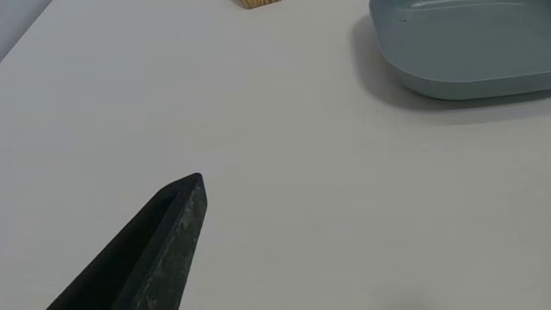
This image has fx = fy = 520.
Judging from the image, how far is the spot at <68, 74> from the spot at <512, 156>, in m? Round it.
roughly 0.29 m
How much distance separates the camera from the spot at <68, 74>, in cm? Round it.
I'd estimate 38 cm.
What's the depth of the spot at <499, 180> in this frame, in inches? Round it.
That's 9 in.
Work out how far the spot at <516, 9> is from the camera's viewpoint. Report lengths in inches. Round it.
13 in, roughly.
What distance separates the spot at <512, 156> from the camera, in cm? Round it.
I'd estimate 25 cm.
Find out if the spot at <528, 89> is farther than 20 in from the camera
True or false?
False.
